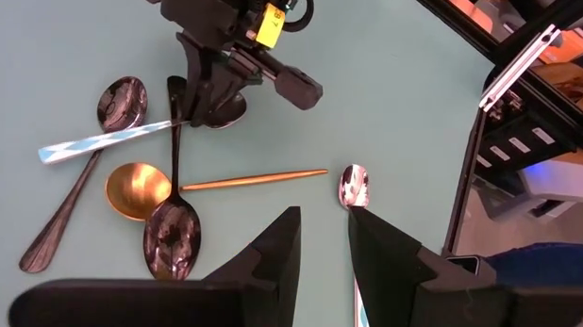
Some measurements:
Find the real distance, not the image one, between pixel <338, 299> and pixel <389, 274>.
approx. 240 millimeters
which one closer to camera, pixel <19, 40> or pixel <431, 124>?
pixel <19, 40>
ok so pixel <389, 274> and pixel <302, 283>, which one is further away from the camera in this shot
pixel <302, 283>
Camera distance of pixel <391, 155>?
approx. 385 millimeters
Quick one: pixel <435, 99> or pixel <338, 299>, which is farther out from the camera?
pixel <435, 99>
In three-dimensional space, how far apart are pixel <391, 155> and pixel <302, 283>?
approx. 198 millimeters
